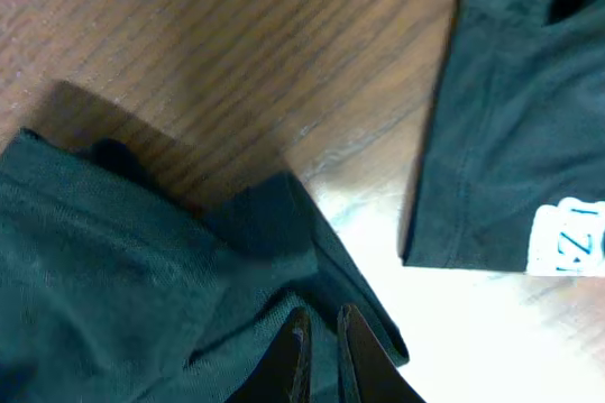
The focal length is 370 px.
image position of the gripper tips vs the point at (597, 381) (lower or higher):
higher
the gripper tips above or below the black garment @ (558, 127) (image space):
below
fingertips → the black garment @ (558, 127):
108 millimetres
